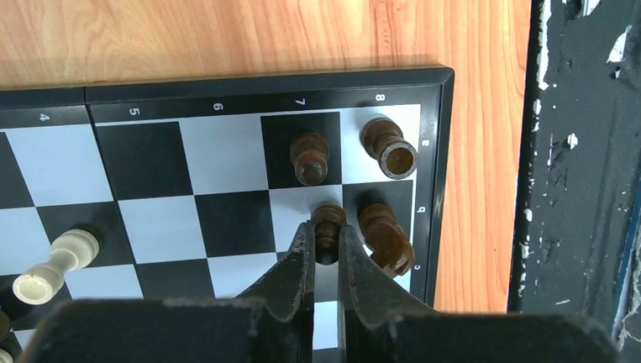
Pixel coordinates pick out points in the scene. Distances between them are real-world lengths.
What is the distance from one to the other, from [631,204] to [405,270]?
15.4cm

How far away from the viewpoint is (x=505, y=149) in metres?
0.174

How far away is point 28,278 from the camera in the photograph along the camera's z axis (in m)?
0.131

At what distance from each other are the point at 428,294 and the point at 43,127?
0.185 meters

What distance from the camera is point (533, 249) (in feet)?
0.649

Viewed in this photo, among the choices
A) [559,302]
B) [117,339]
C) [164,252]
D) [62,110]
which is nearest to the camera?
[117,339]

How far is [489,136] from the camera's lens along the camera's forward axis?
6.74 inches

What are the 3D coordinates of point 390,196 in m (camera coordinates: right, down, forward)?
(0.031, 0.007, 0.162)

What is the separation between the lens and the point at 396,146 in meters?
0.121

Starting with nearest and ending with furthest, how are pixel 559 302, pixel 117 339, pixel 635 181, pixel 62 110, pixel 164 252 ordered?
pixel 117 339
pixel 62 110
pixel 164 252
pixel 635 181
pixel 559 302

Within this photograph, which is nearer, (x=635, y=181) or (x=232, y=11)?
(x=232, y=11)

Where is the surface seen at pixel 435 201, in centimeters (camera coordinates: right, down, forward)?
(5.3, 0.9, 16.4)

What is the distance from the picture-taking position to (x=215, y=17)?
145 mm

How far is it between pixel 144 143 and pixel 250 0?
70mm

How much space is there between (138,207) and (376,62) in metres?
0.119

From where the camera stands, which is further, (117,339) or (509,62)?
(509,62)

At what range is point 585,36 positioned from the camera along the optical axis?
0.514 feet

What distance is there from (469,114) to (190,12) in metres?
0.127

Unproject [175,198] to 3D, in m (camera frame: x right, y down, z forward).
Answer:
(-0.061, 0.007, 0.155)

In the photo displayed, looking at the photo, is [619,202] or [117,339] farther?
[619,202]

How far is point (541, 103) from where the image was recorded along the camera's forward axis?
0.167 m

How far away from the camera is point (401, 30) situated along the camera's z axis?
0.151 meters

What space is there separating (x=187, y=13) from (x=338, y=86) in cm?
6.6
